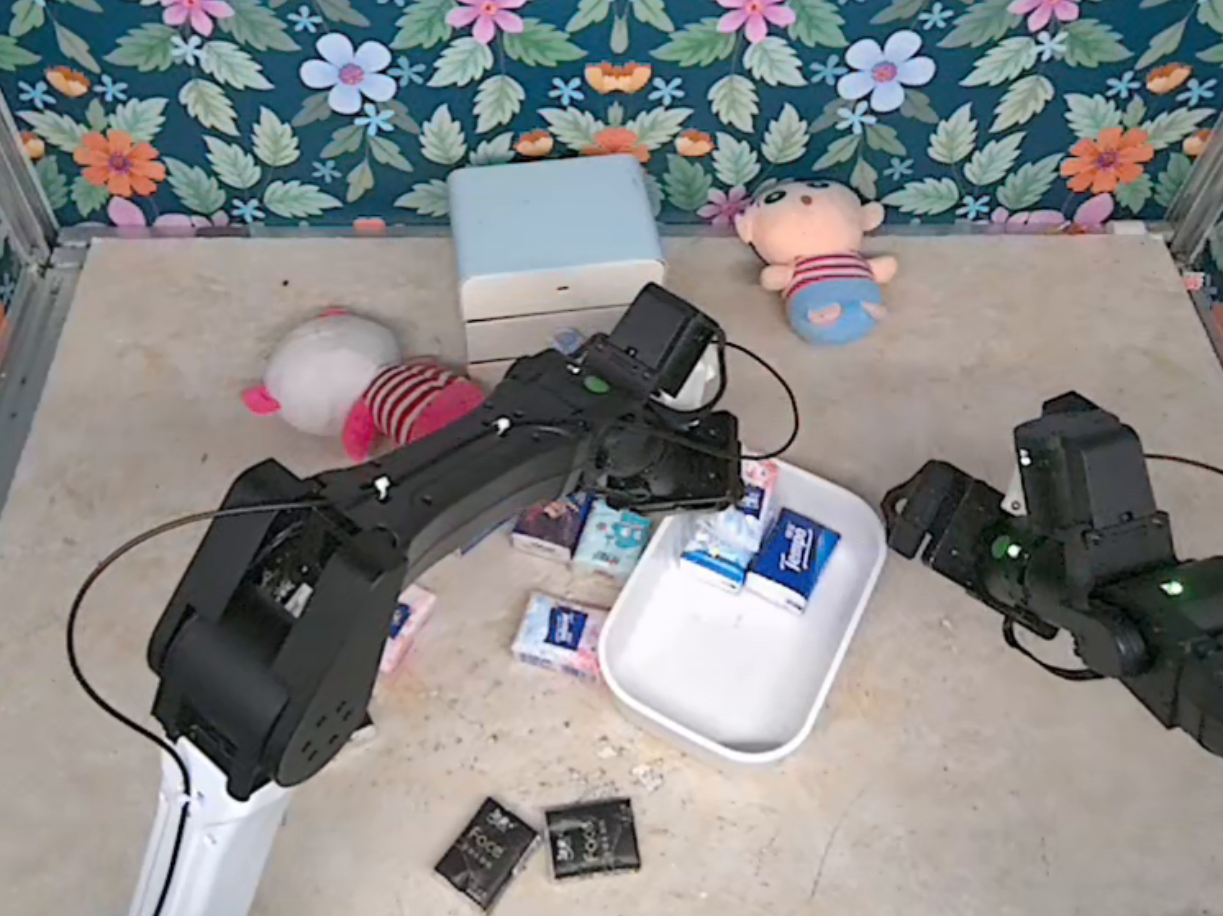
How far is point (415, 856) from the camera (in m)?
0.85
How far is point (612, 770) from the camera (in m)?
0.89
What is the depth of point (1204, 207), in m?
1.21
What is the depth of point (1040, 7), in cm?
107.0
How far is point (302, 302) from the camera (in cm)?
118.4
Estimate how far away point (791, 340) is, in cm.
112.8
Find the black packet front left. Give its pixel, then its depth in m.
(492, 841), 0.830 m
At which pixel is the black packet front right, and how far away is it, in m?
(586, 838), 0.833 m
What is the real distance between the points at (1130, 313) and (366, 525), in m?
0.91
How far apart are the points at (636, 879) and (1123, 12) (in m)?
0.84
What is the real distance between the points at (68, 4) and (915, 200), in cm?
83.7
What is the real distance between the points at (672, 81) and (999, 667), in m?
0.59
